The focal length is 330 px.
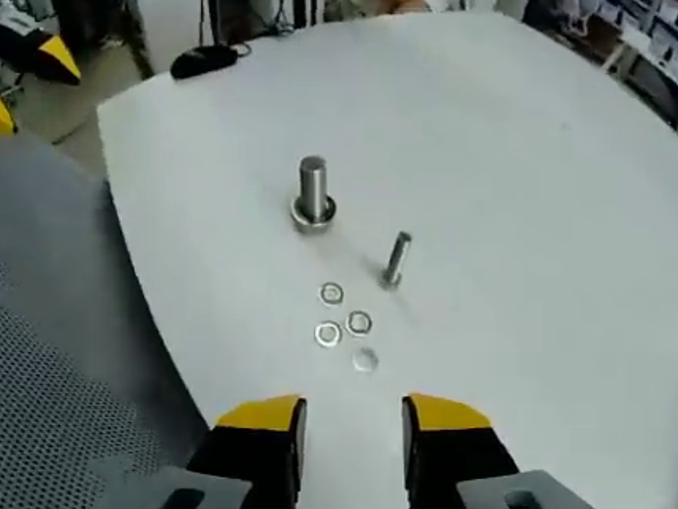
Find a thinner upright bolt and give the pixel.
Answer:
(396, 259)

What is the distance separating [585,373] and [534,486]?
0.255 m

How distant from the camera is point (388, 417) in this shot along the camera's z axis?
0.679 feet

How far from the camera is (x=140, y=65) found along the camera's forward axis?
201.0 cm

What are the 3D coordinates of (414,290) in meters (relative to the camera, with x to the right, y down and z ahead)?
(0.060, 0.029, 0.261)

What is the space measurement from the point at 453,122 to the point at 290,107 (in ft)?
0.690

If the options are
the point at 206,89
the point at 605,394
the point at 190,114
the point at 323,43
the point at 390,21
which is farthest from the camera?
the point at 390,21

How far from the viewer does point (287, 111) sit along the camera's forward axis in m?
0.380

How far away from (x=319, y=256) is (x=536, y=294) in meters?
0.198

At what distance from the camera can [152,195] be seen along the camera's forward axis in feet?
0.977

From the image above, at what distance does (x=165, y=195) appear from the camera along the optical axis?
0.298 m

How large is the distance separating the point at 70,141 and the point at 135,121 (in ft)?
6.222

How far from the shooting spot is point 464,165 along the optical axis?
0.348 m

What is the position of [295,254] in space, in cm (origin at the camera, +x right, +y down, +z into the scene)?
(-3.5, 0.0, 27.2)

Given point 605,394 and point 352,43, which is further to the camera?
point 352,43

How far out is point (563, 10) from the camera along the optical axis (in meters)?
2.718

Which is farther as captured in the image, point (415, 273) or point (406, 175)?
point (406, 175)

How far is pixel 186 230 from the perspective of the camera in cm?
27.7

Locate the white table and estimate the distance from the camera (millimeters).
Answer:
[550,156], 383 millimeters
